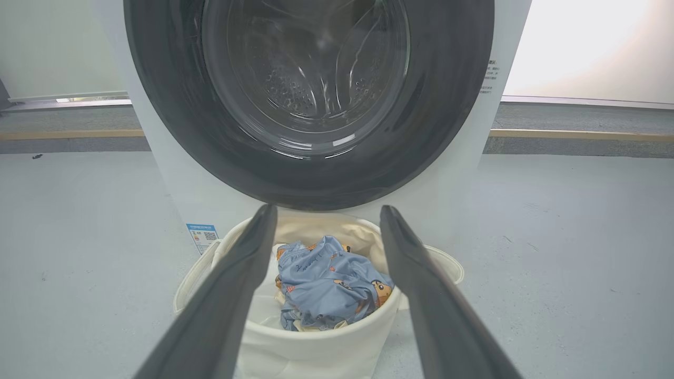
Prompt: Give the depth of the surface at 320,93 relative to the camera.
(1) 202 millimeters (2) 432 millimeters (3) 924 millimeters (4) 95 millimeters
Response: (2) 432 millimeters

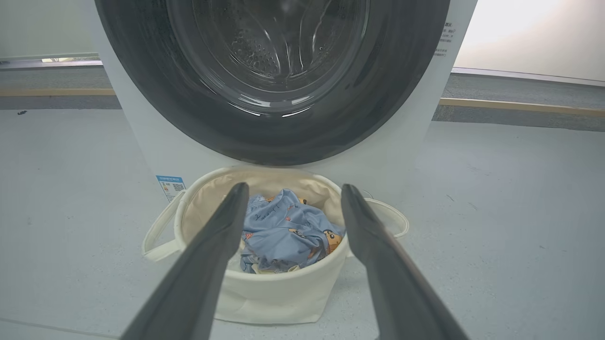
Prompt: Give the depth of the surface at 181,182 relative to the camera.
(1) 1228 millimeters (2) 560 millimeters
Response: (2) 560 millimeters

